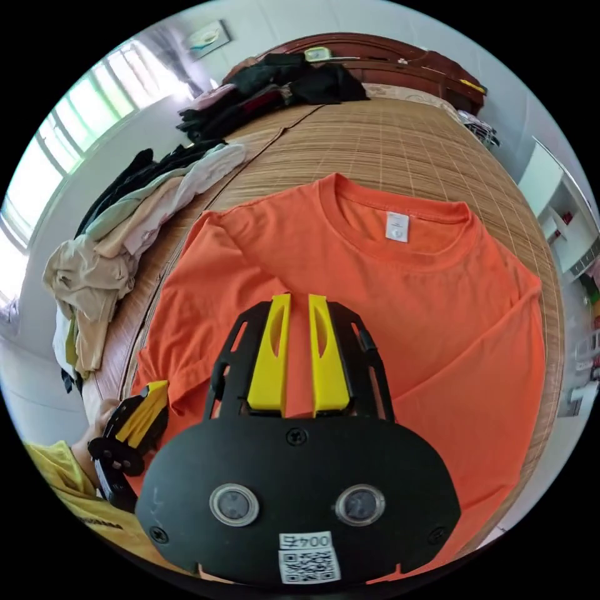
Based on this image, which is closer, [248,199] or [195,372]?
[195,372]

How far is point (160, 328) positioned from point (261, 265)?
0.183 metres

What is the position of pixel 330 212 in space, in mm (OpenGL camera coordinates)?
(45, 130, -225)

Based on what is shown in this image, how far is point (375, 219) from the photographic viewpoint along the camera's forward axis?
211mm

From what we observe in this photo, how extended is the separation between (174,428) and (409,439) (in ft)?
0.929

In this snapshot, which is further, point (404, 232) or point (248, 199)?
point (248, 199)

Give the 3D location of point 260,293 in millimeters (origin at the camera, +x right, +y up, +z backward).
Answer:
(-46, 13, -206)

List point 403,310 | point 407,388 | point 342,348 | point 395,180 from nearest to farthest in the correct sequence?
point 342,348 < point 407,388 < point 403,310 < point 395,180

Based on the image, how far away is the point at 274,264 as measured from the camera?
218 millimetres

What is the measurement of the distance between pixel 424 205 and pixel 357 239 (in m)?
0.126

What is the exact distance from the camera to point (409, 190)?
220 millimetres

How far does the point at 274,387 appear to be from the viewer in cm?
6.5

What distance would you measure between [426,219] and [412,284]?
0.115 metres

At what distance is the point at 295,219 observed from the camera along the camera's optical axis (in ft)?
0.776

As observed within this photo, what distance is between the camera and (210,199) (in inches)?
12.94

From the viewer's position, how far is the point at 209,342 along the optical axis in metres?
0.202

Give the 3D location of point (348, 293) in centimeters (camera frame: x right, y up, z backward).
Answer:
(5.3, 1.2, -18.4)

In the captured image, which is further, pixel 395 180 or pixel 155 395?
pixel 395 180

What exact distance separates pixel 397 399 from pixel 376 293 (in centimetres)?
11.0

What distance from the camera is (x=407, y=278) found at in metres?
0.174

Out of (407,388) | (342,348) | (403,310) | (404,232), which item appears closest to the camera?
(342,348)

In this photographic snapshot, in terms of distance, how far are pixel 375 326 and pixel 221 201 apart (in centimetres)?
36.9

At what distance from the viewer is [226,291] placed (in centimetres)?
21.7
